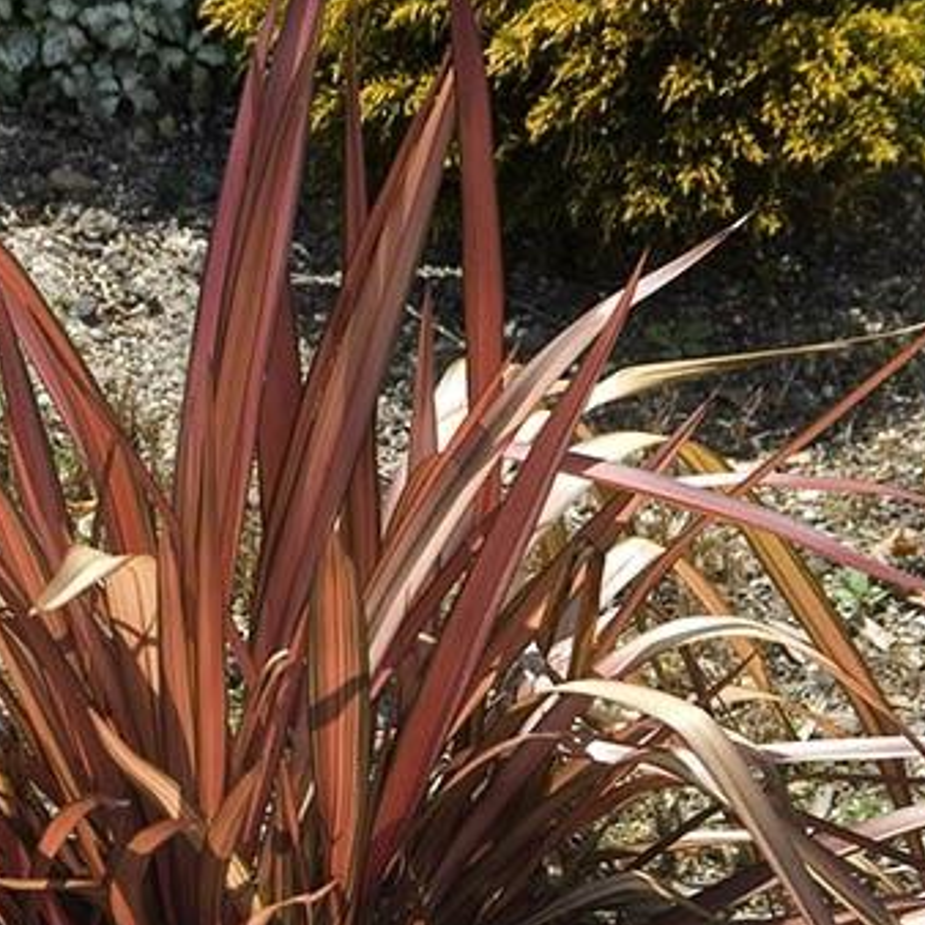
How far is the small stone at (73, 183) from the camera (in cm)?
487.1
